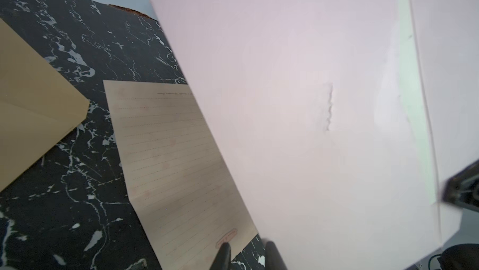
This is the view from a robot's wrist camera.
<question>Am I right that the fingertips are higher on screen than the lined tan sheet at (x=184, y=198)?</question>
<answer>No.</answer>
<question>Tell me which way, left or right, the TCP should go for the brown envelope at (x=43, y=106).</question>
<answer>It's left for the brown envelope at (x=43, y=106).</answer>
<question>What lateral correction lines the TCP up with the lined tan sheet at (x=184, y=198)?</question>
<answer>About 74 millimeters to the left.</answer>
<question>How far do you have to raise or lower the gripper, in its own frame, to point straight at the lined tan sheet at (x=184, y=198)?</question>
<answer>Move the gripper 50 millimeters down.</answer>
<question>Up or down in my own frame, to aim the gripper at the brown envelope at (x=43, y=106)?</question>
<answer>The gripper should go up.</answer>
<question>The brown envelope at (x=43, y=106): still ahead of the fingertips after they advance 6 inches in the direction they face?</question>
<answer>no</answer>
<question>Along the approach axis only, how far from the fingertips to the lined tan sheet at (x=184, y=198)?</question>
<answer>Something like 97 millimeters.</answer>
